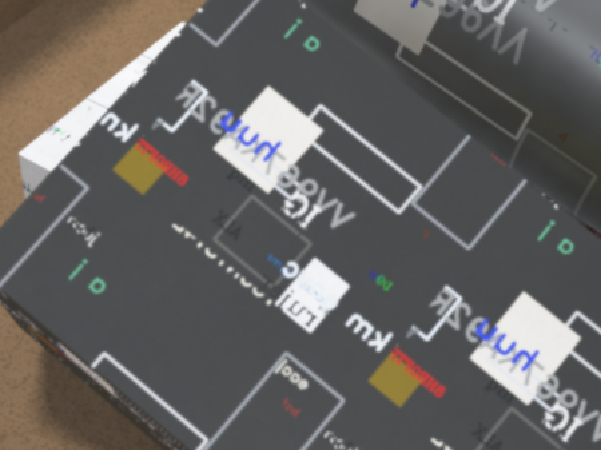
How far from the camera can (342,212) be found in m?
0.287

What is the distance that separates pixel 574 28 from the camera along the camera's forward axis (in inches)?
14.98

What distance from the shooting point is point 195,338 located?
28.1cm

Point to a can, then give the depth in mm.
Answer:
(542,8), 382 mm

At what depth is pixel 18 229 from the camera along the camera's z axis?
0.284 meters

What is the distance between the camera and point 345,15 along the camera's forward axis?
406 millimetres

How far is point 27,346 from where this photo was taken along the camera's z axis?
19.40 inches

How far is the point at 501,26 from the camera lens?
1.265ft
